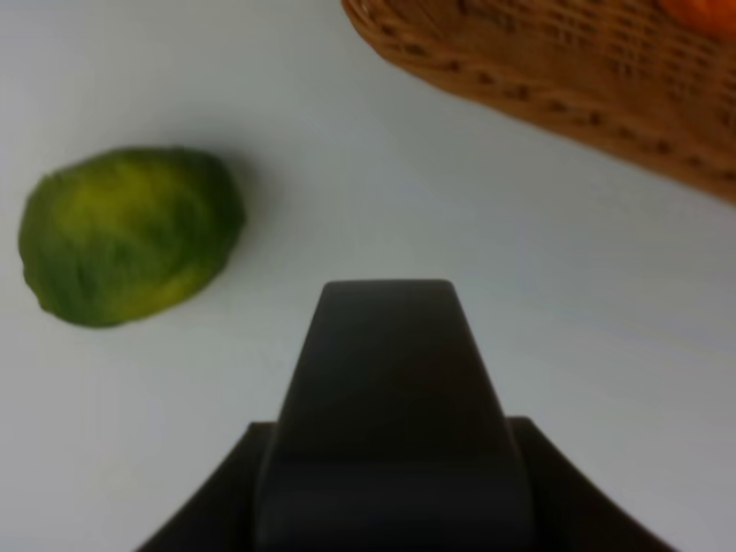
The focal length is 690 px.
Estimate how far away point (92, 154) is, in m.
0.287
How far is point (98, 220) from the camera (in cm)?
23.5
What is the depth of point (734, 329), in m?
0.305
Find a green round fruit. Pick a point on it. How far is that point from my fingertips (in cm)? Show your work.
Where the fingertips would meet: at (392, 458), depth ~ 12.0 cm
Green round fruit: at (129, 236), depth ~ 23.8 cm
Ahead = object depth - fingertip depth = 23.8 - 12.0 = 11.8 cm
Right of the fingertips ~ -8.5 cm
Down from the fingertips ~ -4.6 cm
Total distance = sqrt(ahead**2 + right**2 + down**2) = sqrt(11.8**2 + (-8.5)**2 + (-4.6)**2) = 15.3 cm
